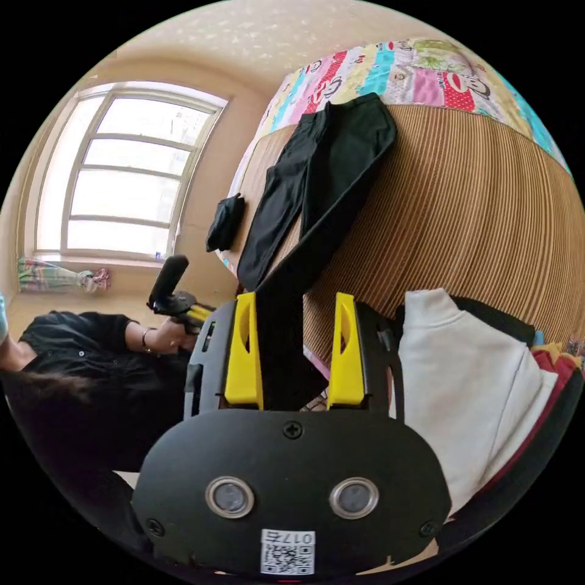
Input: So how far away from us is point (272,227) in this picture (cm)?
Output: 50.0 cm.
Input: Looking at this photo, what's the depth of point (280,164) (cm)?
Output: 51.3 cm.
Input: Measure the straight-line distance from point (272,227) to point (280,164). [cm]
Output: 27.4 cm.
